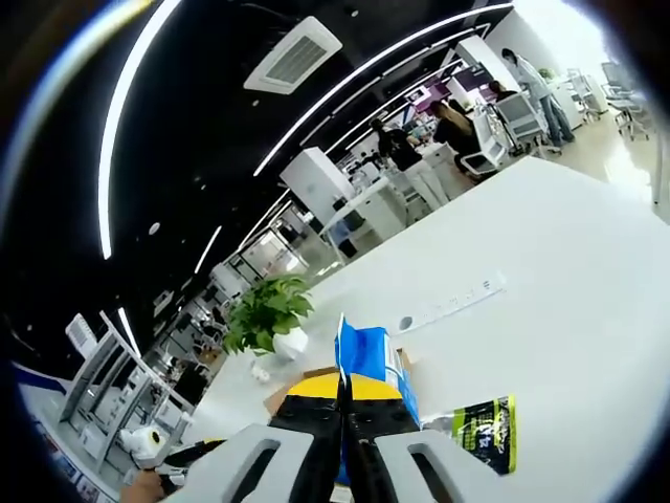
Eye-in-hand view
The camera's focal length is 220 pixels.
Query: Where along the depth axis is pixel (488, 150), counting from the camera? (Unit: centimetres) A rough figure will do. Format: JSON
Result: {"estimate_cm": 169}
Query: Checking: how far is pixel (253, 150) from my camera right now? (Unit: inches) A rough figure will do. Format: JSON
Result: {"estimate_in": 123}
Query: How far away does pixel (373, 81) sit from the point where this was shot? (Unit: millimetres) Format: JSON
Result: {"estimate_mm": 3681}
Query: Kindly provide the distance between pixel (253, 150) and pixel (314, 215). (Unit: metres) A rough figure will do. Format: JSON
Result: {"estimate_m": 2.78}
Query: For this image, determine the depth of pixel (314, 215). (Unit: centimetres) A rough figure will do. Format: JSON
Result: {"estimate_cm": 575}
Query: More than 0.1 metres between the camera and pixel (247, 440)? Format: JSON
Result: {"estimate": false}
